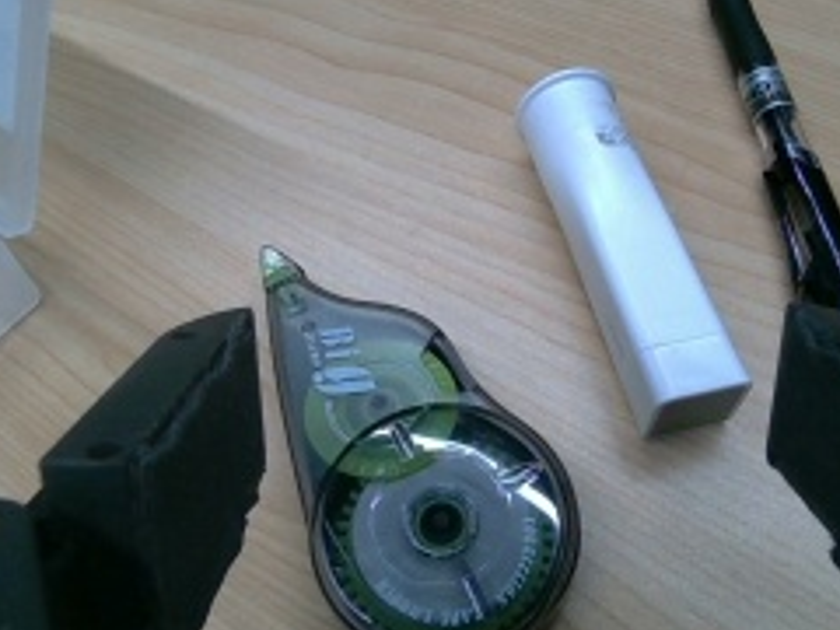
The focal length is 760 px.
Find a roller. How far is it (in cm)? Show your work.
Location: (428, 491)
Edges: (297, 473), (526, 424)
Apparent span = √((526 − 297)² + (473 − 424)²) = 234 px
Actual span ≈ 4.5 cm
Depth = focal length × actual span / apparent span = 760 × 4.5 / 234 = 14.6 cm
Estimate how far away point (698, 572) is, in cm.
14.4
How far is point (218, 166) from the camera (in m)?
0.209
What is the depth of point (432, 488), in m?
0.140
